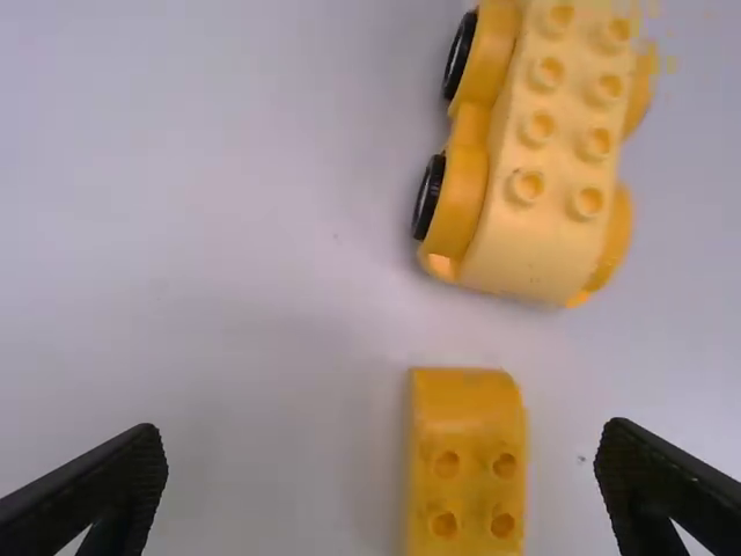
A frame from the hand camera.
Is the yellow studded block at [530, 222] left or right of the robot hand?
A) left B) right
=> B)
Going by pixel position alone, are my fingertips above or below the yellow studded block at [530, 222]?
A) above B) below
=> B)
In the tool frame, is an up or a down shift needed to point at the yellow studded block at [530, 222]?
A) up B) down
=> A)
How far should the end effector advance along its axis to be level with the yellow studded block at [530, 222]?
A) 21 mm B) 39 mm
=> B)
